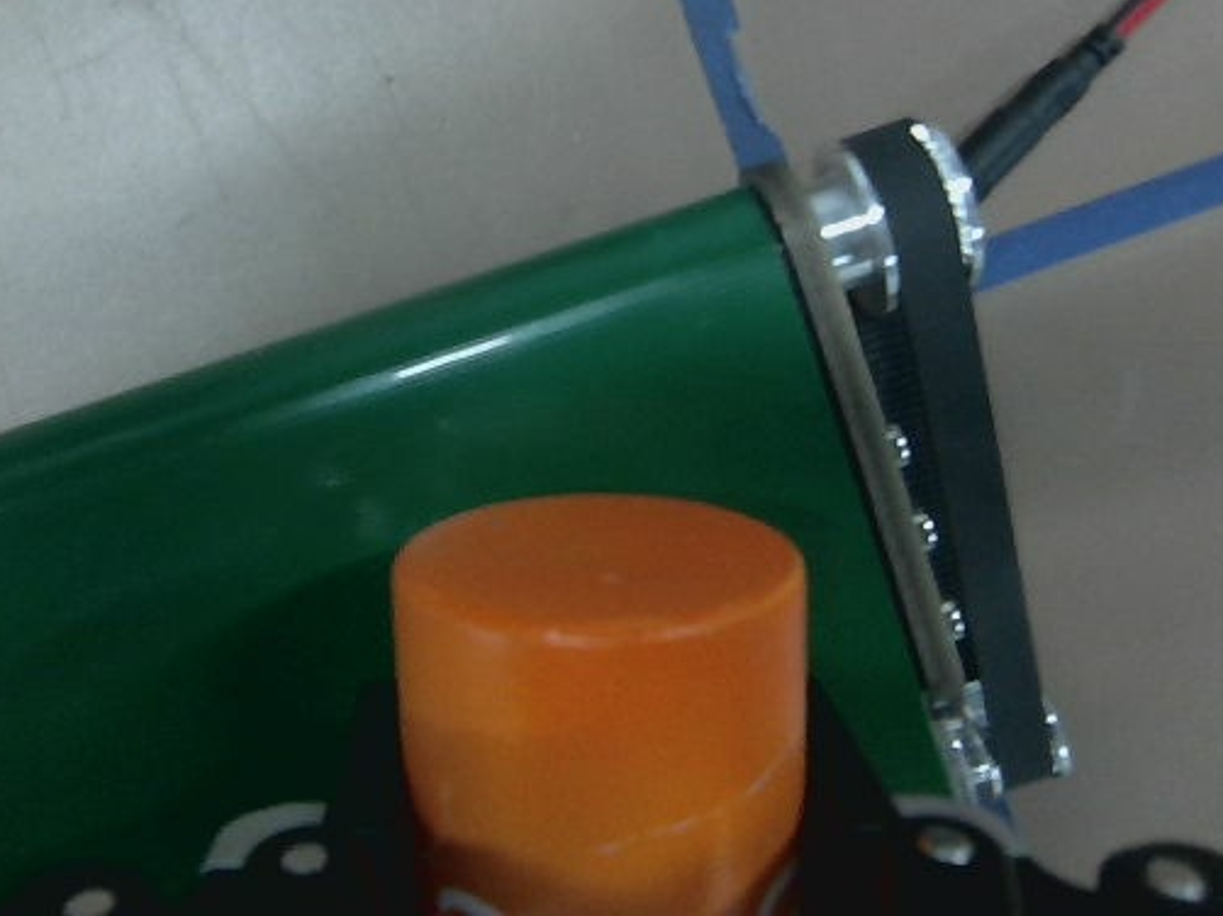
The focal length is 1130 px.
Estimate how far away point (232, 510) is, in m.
0.16
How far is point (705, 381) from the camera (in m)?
0.16
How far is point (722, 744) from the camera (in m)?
0.11
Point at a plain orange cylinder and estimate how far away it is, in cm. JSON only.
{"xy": [602, 646], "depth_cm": 10.8}
